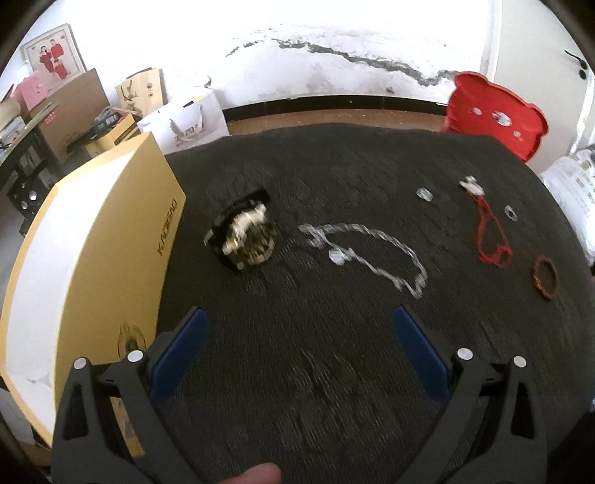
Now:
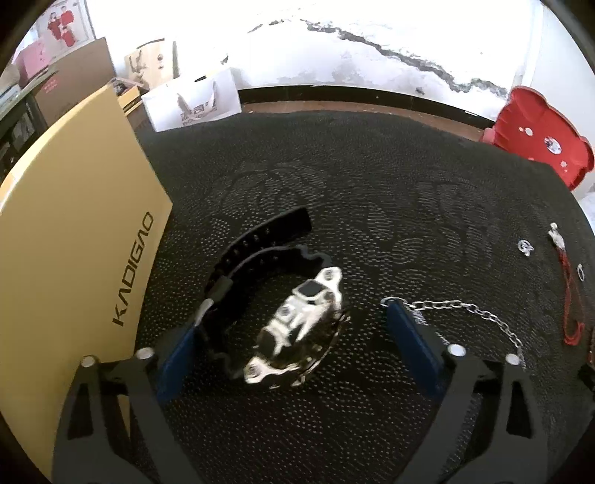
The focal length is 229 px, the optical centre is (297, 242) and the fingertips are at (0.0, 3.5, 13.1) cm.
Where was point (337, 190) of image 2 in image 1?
[289, 178]
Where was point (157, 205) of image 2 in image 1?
[178, 196]
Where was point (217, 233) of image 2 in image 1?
[213, 207]
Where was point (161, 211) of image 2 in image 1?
[181, 199]
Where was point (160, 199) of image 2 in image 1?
[179, 193]
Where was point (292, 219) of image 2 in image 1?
[257, 195]
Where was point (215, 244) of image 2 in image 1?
[211, 213]
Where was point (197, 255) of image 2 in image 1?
[202, 219]
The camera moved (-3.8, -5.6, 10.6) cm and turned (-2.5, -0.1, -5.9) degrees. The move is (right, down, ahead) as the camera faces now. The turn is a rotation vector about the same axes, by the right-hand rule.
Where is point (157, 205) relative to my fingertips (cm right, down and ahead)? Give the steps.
Same point in image 1: (178, 196)
Lens distortion: too large to triangulate
Depth by eye ≈ 13.6 cm
Right of the camera ≈ -9.7 cm
Down from the camera ≈ -2.6 cm
From the fingertips = (right, down, depth) − fingertips = (-9.7, -2.6, 13.6) − (0.0, 3.5, 13.1) = (-9.7, -6.1, 0.5) cm
Is that point where the fingertips would close? no
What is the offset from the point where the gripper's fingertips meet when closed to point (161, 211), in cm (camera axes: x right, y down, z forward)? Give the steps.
Same point in image 1: (181, 199)
Lens distortion: too large to triangulate
Depth by eye ≈ 14.2 cm
Right of the camera ≈ -9.7 cm
Down from the camera ≈ -2.2 cm
From the fingertips = (right, down, depth) − fingertips = (-9.7, -2.2, 14.2) − (0.0, 3.5, 13.1) = (-9.7, -5.7, 1.1) cm
Is that point where the fingertips would close? no
